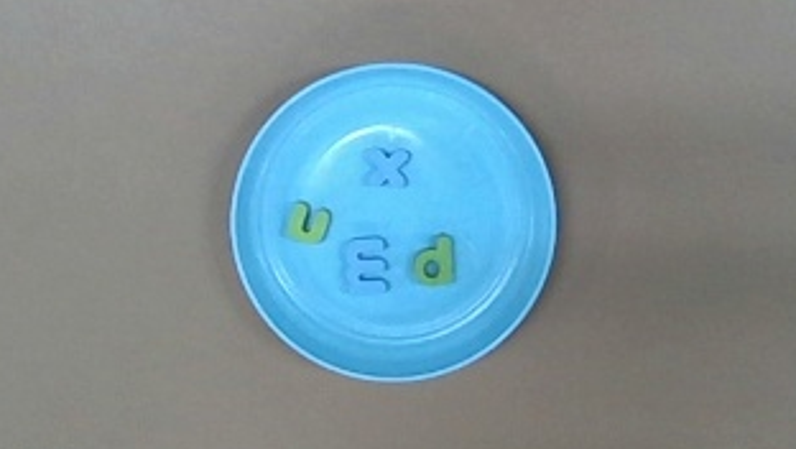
**Question:** Could you tell me the width of the blue plate at 396,205?
**Answer:** Probably around 20.0 centimetres.

**Question:** If I'm looking through this camera, how far away is the blue plate at 396,205?
**Answer:** The camera is 62.6 centimetres from the blue plate at 396,205.

